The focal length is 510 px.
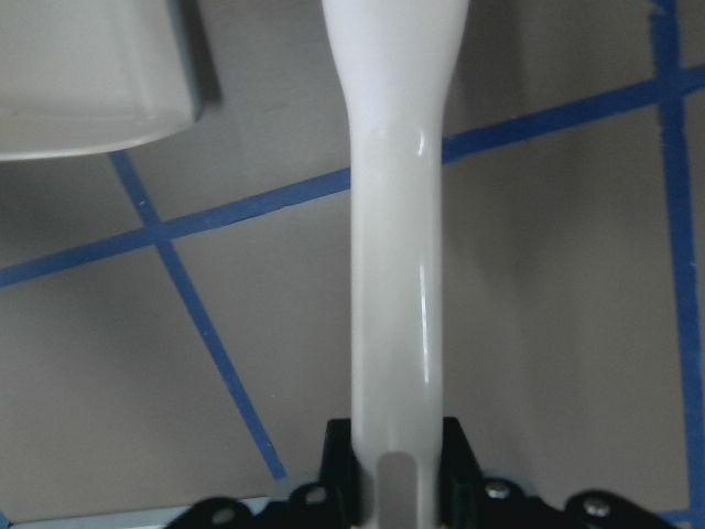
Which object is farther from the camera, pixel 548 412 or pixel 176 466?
pixel 176 466

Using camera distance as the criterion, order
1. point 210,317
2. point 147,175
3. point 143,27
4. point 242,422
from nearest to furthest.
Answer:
1. point 143,27
2. point 147,175
3. point 210,317
4. point 242,422

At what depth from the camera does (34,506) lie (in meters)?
0.370

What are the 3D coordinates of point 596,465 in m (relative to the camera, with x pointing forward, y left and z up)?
(0.291, -0.136, -0.117)

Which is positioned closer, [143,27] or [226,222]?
[143,27]

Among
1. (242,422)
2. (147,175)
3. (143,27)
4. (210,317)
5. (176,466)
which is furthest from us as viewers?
(176,466)

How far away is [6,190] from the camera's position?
0.837 ft

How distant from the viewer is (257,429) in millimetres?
309

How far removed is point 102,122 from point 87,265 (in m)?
0.080

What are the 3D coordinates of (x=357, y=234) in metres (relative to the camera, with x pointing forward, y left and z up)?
(0.135, 0.000, 0.007)

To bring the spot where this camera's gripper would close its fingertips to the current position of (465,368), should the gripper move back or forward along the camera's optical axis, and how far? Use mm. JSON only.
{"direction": "forward", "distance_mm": 113}

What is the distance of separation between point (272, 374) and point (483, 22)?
0.206 meters

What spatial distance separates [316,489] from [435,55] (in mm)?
108

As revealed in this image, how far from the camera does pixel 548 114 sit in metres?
0.210

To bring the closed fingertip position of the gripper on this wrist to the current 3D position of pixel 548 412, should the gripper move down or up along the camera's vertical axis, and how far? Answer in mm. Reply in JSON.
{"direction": "down", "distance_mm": 23}

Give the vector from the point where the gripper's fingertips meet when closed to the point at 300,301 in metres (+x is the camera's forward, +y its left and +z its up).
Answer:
(0.106, 0.042, 0.039)

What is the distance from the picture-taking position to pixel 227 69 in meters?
0.217

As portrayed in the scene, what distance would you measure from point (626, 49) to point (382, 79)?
0.126m

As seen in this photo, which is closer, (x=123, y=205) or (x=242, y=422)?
(x=123, y=205)

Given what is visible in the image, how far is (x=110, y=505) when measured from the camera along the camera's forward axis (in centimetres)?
35.8

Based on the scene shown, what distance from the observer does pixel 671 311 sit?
9.59 inches

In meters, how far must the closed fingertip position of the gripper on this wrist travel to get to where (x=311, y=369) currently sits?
0.130

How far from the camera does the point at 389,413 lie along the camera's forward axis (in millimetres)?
131

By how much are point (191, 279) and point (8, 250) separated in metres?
0.101

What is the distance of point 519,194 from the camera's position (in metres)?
0.228

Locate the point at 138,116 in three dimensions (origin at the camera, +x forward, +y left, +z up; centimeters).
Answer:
(22.9, 10.0, 6.5)

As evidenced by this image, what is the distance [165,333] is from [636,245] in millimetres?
245
